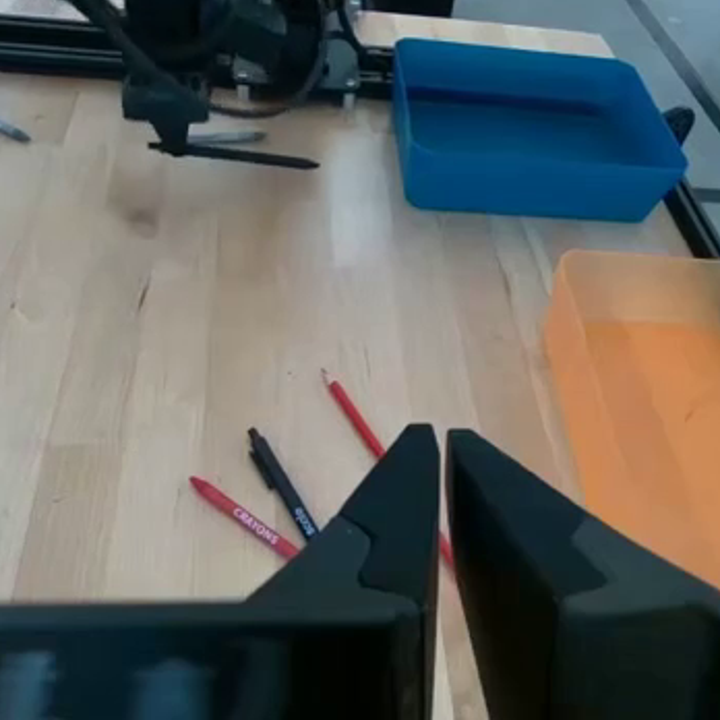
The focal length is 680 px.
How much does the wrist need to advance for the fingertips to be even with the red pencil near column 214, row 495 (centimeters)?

25.4 centimeters.

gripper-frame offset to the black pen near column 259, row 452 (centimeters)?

The TCP reaches the black pen near column 259, row 452 after a tool-frame translation of 9.2 centimeters left, 16.0 centimeters down and 28.1 centimeters forward.

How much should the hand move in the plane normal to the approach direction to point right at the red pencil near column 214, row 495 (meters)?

It's 0.116 meters left and 0.175 meters down in the gripper's frame.

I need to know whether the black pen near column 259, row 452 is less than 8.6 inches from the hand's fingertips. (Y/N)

N

